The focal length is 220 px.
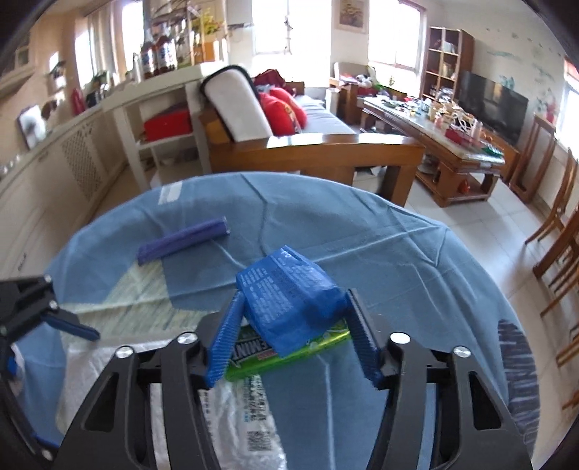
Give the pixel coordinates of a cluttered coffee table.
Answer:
[452,145]

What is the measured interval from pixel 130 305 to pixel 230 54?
3428mm

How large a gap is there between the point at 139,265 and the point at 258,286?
133 mm

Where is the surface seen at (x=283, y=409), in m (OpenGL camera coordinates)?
(-0.004, -0.097, -0.104)

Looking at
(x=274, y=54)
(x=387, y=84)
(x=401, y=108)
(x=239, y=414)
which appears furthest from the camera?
(x=387, y=84)

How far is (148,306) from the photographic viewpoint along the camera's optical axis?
146mm

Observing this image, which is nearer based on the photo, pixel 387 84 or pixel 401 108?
pixel 401 108

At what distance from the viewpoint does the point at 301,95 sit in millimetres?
2425

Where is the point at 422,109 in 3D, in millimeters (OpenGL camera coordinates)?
(1372, 1379, -1733)

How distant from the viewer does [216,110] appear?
0.69m

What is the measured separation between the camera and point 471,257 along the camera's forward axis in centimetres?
16.5

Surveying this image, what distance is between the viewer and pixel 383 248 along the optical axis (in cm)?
18.0

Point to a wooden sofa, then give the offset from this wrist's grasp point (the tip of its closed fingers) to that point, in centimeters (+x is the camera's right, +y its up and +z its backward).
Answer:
(308, 152), offset (6.2, 35.8, -62.8)

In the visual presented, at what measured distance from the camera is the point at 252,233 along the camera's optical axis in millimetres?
197

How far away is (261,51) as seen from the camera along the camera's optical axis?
230.6cm

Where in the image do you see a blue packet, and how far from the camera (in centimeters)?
(290, 300), 10.8 centimeters

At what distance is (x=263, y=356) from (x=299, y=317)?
35mm

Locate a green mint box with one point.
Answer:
(290, 356)

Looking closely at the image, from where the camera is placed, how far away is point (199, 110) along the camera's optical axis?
770 mm

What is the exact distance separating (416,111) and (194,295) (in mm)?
2405
